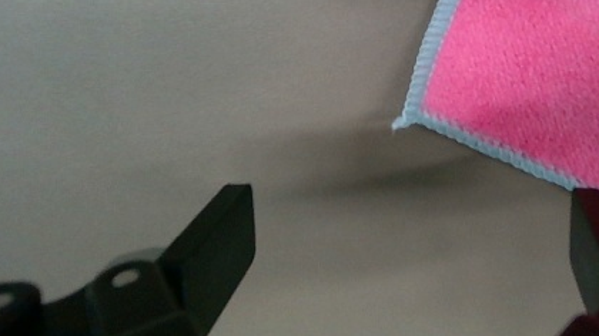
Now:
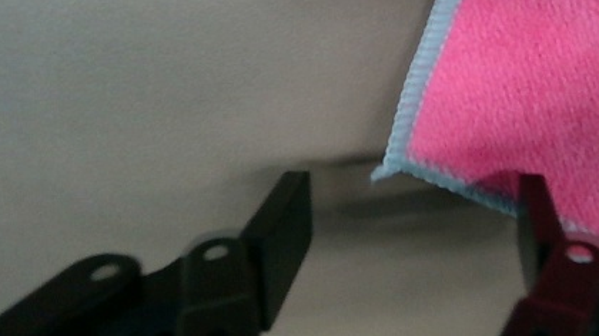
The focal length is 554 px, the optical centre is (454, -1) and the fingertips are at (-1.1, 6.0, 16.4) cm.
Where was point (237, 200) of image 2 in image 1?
[281, 160]
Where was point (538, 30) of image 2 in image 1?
[533, 4]
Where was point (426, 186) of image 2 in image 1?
[437, 136]
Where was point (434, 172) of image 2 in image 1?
[444, 125]
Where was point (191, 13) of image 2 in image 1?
out of view
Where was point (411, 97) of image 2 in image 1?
[425, 60]
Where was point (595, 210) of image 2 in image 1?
[581, 159]
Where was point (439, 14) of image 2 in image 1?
out of view
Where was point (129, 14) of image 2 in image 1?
out of view
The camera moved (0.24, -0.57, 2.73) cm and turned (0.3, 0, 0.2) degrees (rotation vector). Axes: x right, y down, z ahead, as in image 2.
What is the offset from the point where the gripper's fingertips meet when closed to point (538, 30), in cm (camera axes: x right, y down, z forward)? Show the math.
Match in image 1: (533, 4)
Lens distortion: small
With the camera's turn undone = (533, 4) rotated by (-0.3, 0, -0.2) degrees = (533, 7)
Disparity in y = 7 - 30 = -23 px
Pixels from centre = 7 - (-1) = 8 px
Depth = (focal length * move down - pixels from centre * move ahead) / disparity = (554 * (-0.57) - 8 * 2.73) / (-23) = (-315.78 - 21.84) / (-23) = -337.62 / (-23) = 14.7 cm
Right of the camera = (x - centre x) * depth / focal length = (538 - 454) * 14.7 / 554 = 2.2 cm
Down from the camera = (y - centre y) * depth / focal length = (30 - (-1)) * 14.7 / 554 = 0.8 cm
Offset = (right, down, depth) - fingertips = (2.2, 0.8, 14.7) - (-1.1, 6.0, 16.4) = (3.3, -5.2, -1.7) cm
Is that point where the fingertips would close? no
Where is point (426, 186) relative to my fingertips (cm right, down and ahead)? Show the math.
Match in image 1: (437, 136)
Lens distortion: small
With the camera's turn undone = (437, 136) rotated by (-0.3, 0, -0.2) degrees = (437, 139)
Disparity in y = 139 - 186 = -47 px
Pixels from centre = 139 - (-1) = 140 px
Depth = (focal length * move down - pixels from centre * move ahead) / disparity = (554 * (-0.57) - 140 * 2.73) / (-47) = (-315.78 - 382.2) / (-47) = -697.98 / (-47) = 14.9 cm
Right of the camera = (x - centre x) * depth / focal length = (426 - 454) * 14.9 / 554 = -0.8 cm
Down from the camera = (y - centre y) * depth / focal length = (186 - (-1)) * 14.9 / 554 = 5.0 cm
Offset = (right, down, depth) - fingertips = (-0.8, 5.0, 14.9) - (-1.1, 6.0, 16.4) = (0.3, -1.0, -1.5) cm
Is that point where the fingertips would close? maybe
